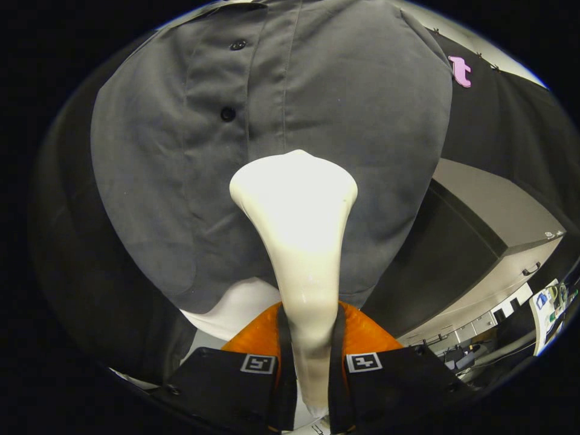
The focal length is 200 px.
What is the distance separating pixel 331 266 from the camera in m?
0.12

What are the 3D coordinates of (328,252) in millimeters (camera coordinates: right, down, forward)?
(24, 25, 119)

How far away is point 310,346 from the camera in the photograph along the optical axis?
0.314 ft

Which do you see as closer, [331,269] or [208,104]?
[331,269]

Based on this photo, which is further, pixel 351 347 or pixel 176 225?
pixel 176 225

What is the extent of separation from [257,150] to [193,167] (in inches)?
2.78

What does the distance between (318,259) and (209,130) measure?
166 millimetres

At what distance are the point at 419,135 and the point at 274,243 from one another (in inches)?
6.81

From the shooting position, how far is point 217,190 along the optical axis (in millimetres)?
187

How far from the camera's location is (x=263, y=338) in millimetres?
85

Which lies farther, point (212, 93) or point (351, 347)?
point (212, 93)

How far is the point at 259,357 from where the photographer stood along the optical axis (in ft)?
0.21

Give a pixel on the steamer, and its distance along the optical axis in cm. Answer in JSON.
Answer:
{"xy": [295, 200], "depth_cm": 12.7}

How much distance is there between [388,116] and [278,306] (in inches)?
8.00

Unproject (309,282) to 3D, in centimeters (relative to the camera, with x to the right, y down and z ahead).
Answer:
(1.1, 4.5, 11.2)

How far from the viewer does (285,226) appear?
4.80 inches

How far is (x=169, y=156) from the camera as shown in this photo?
6.77 inches

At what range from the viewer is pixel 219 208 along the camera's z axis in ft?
0.64
